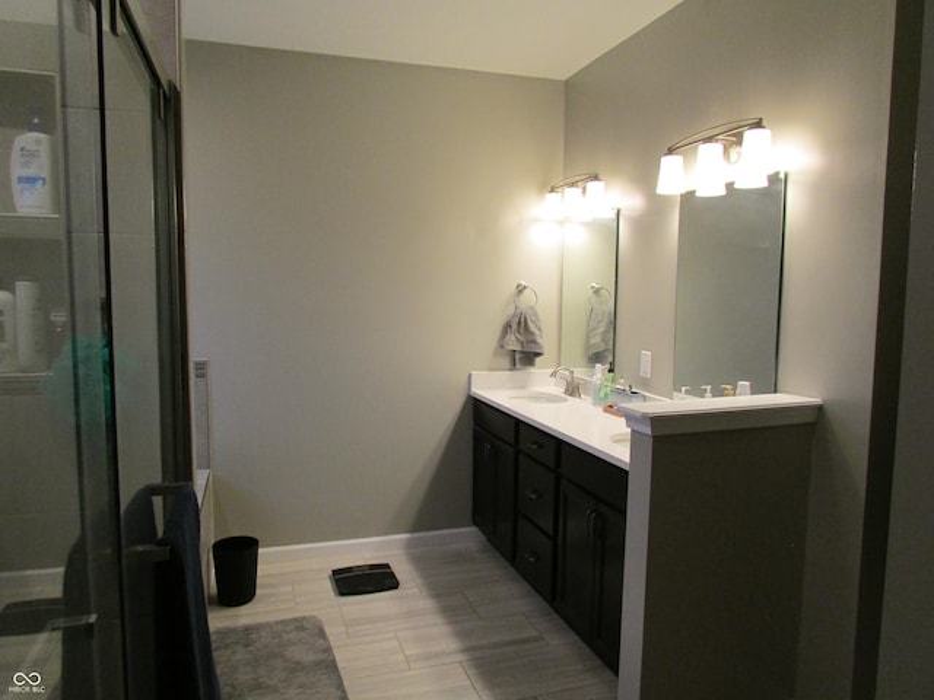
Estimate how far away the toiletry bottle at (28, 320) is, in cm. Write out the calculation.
Opposite edges: (28, 280), (31, 371)
Actual size ≈ 14.3 cm
Size in the image = √((31 - 28)² + (371 - 280)²) = 91 px
Focal length ≈ 650 px
Distance from the camera = focal length × actual size / size in the image = 650 × 14.3 / 91 = 102.1 cm
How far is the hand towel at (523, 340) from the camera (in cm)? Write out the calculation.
Opposite edges: (520, 304), (520, 368)
Actual size ≈ 36.3 cm
Size in the image = 368 - 304 = 64 px
Distance from the camera = focal length × actual size / size in the image = 650 × 36.3 / 64 = 368.7 cm
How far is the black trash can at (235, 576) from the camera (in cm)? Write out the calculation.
Opposite edges: (235, 535), (235, 607)
Actual size ≈ 33.0 cm
Size in the image = 607 - 535 = 72 px
Distance from the camera = focal length × actual size / size in the image = 650 × 33.0 / 72 = 297.9 cm
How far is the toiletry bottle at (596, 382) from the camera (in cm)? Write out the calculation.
Opposite edges: (598, 364), (596, 406)
Actual size ≈ 21.3 cm
Size in the image = √((598 - 596)² + (406 - 364)²) = 42 px
Distance from the camera = focal length × actual size / size in the image = 650 × 21.3 / 42 = 329.6 cm
